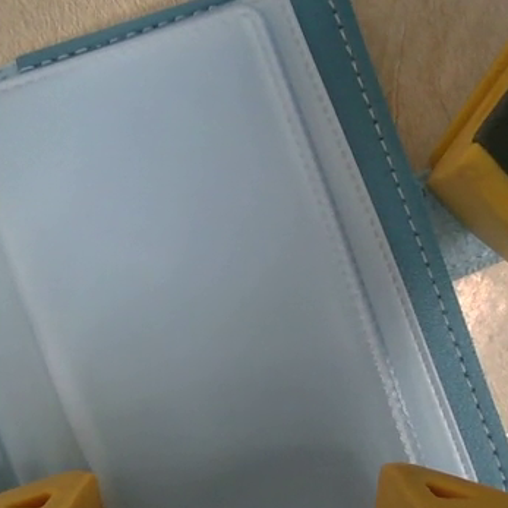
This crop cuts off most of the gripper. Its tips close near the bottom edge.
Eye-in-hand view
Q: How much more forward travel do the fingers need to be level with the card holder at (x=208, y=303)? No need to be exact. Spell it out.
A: two centimetres
